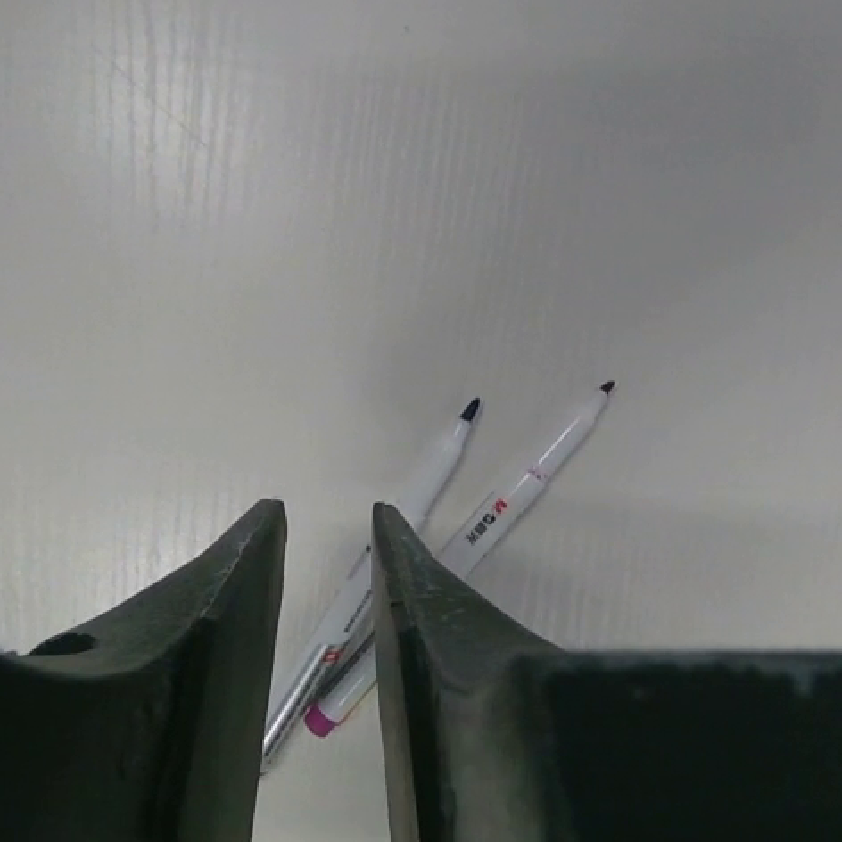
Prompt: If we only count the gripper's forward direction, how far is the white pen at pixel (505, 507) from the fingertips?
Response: 3.2 cm.

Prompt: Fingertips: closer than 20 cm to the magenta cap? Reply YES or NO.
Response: YES.

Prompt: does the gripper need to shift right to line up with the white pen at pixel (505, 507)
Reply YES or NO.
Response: YES.

